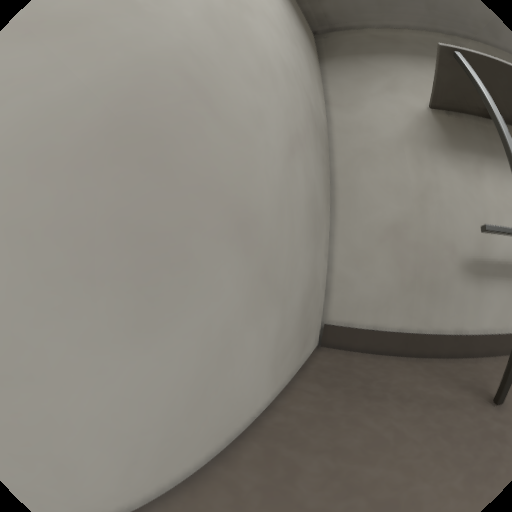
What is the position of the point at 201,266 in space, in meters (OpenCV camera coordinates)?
(-0.066, 0.013, 0.244)

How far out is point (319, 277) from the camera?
0.83 meters

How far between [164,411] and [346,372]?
70.9 centimetres

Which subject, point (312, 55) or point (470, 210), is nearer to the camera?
point (470, 210)

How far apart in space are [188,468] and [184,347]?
0.829ft

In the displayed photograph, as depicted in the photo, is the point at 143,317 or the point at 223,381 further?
the point at 223,381

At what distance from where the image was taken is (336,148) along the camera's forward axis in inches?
39.18

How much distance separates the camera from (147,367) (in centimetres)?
17.3

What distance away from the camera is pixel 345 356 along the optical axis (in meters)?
0.81

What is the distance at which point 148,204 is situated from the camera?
17.4 cm

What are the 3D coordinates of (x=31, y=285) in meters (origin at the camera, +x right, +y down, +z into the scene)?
(-0.160, 0.021, 0.082)

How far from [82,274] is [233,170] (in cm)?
24.1

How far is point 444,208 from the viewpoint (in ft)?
2.27

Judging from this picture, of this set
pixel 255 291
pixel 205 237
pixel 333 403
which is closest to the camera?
pixel 205 237

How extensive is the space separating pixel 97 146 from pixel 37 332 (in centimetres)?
15.6

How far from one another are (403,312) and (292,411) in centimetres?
70.6

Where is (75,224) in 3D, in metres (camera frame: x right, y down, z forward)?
(-0.139, -0.024, 0.114)

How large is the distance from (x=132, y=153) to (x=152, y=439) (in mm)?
324

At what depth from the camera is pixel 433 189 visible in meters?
0.72

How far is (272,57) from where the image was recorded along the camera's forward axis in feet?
1.24

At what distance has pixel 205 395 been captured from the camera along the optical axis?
0.822 feet

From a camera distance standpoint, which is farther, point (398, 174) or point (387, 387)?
point (398, 174)

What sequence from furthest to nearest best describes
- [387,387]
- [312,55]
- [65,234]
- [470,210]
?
[312,55] → [470,210] → [387,387] → [65,234]
